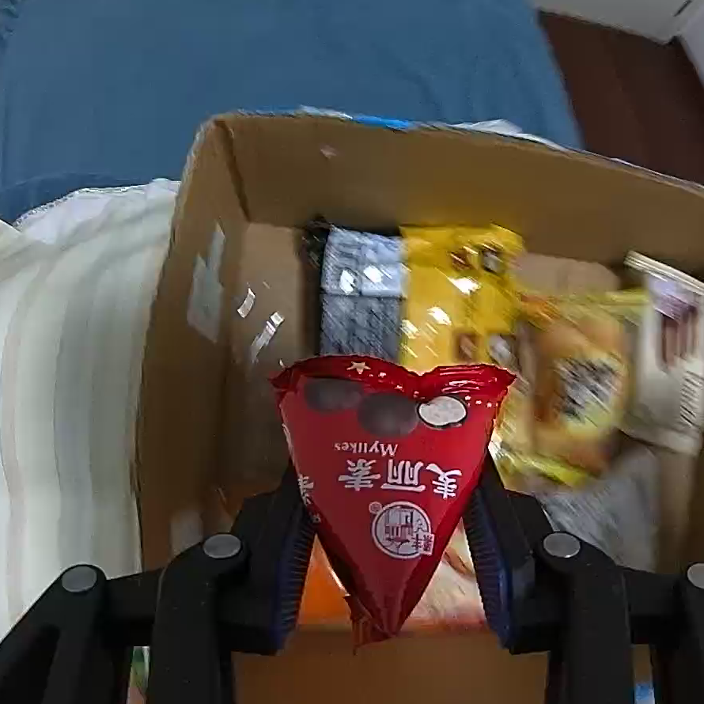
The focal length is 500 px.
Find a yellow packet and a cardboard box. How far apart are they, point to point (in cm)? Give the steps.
Yellow packet: pixel (459, 308), depth ≈ 23.8 cm
Cardboard box: pixel (231, 304), depth ≈ 23.7 cm
Difference across the image ≈ 11.3 cm
Depth difference = 23.8 - 23.7 = 0.1 cm
Total distance = √(difference across the image² + depth difference²) = √(11.3² + 0.1²) = 11.3 cm
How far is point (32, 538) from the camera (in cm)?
22.0
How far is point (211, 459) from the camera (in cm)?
21.7
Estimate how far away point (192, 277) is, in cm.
18.0
